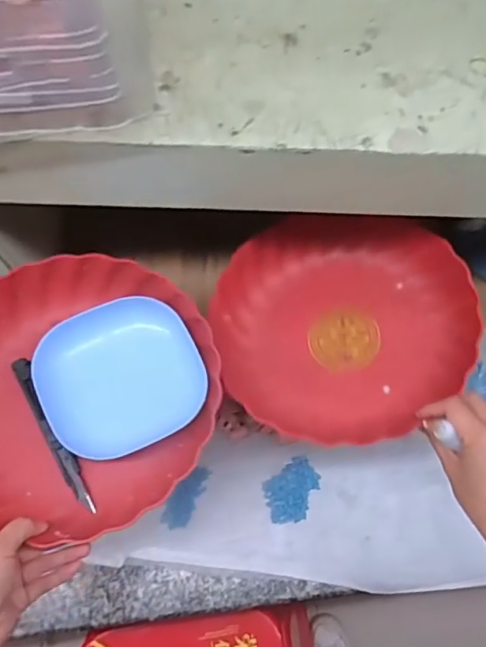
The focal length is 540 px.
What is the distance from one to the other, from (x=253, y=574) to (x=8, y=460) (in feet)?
0.846

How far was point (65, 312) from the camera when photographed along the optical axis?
542mm

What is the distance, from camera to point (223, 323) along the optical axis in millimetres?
530

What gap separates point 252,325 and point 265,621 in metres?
0.462

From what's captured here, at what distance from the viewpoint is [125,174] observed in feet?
1.788

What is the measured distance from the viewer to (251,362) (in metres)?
0.533

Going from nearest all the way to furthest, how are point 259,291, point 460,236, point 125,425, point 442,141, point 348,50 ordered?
point 442,141 < point 348,50 < point 125,425 < point 259,291 < point 460,236

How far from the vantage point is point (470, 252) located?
641 mm

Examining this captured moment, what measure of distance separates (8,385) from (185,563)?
24.5 cm

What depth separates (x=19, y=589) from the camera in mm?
412

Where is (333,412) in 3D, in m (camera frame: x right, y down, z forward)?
(0.087, 0.087, 0.504)

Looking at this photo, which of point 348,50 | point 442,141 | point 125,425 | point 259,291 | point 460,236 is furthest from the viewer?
point 460,236

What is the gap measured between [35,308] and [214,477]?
0.244 m

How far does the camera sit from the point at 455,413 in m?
0.400

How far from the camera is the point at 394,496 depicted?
0.556 meters

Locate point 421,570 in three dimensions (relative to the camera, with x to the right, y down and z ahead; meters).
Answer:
(0.185, 0.256, 0.514)

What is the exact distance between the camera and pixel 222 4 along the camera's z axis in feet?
1.528

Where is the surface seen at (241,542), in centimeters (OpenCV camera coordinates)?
(-0.2, 23.0, 54.0)

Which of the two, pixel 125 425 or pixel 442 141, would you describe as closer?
pixel 442 141

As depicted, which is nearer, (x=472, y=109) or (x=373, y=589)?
(x=472, y=109)

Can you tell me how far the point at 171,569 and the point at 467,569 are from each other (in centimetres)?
30.6

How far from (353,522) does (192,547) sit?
0.564 feet
